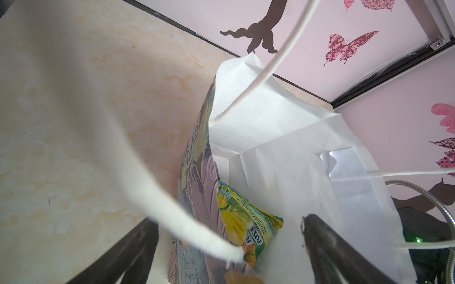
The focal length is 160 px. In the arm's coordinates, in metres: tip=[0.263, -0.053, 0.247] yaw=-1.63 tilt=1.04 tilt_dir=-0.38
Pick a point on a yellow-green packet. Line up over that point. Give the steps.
Yellow-green packet: pixel (246, 221)
Going straight down, the gripper lands at: (164, 228)
Error right in the picture ~ 0.106 m
Error up in the picture ~ 0.007 m
Picture right, in the arm's axes = (cos(yaw), sin(yaw)) = (cos(-1.63), sin(-1.63)) = (-0.059, -0.998)
Picture up, in the arm's axes = (-sin(yaw), cos(yaw)) = (0.998, -0.059)
Move = error right * picture right + error up * picture up = 0.106 * (-0.059, -0.998) + 0.007 * (0.998, -0.059) = (0.001, -0.106) m
New position = tip + move = (0.263, -0.053) + (0.001, -0.106) = (0.264, -0.159) m
Distance to move = sqrt(0.001**2 + (-0.106)**2) = 0.106 m
Lined up before the move (within 0.02 m)? 0.106 >= 0.02, so no
